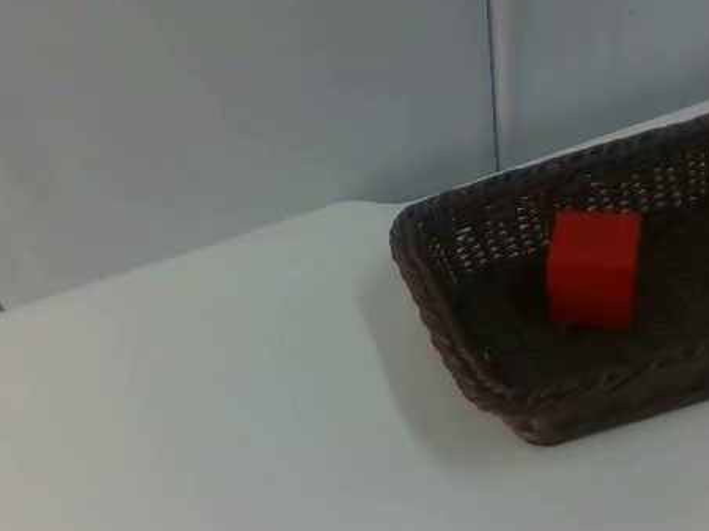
Can the hand, opened 90 millimeters, get around the red cube located at column 594, row 245? Return JSON. -> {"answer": true}
Checking: how far is the red cube located at column 594, row 245 from my camera right now? Use mm. Return JSON. -> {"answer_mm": 563}
